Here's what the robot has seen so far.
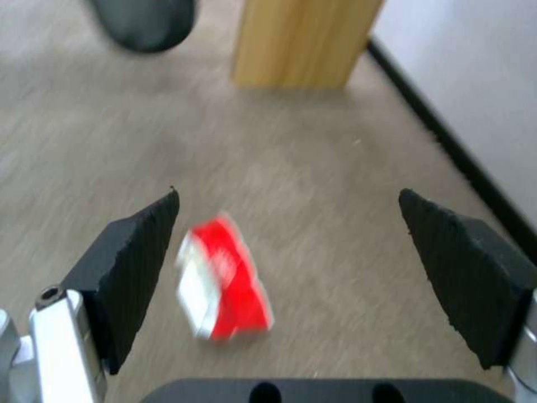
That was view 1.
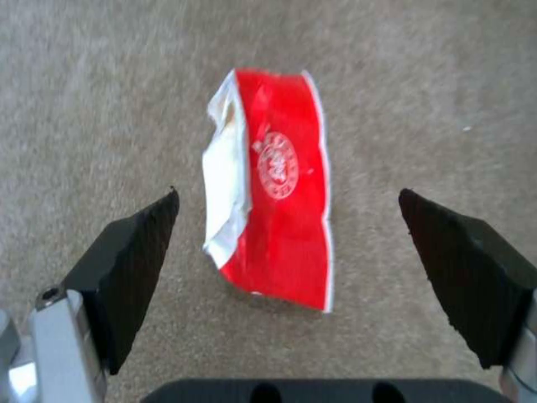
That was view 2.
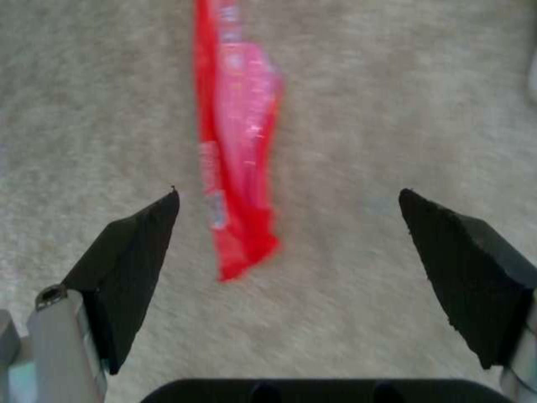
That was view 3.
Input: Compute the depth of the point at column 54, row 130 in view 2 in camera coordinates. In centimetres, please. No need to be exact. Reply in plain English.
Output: From where the picture was taken, the point at column 54, row 130 in view 2 is about 22 cm away.
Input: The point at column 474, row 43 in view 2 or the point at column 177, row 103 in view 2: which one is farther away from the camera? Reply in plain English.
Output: Depth comparison of the point at column 474, row 43 in view 2 and the point at column 177, row 103 in view 2: the farther is the point at column 474, row 43 in view 2.
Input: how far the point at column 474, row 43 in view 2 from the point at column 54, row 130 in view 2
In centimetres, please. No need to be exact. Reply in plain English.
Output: A straight line from the point at column 474, row 43 in view 2 to the point at column 54, row 130 in view 2 would be 45 cm long.
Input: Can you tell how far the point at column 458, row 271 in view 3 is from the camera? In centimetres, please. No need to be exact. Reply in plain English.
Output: The estimated depth of the point at column 458, row 271 in view 3 from the camera is 9 cm.
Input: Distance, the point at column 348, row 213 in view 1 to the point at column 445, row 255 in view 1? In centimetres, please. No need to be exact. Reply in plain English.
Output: As the crow flies, the point at column 348, row 213 in view 1 to the point at column 445, row 255 in view 1 is 45 cm.
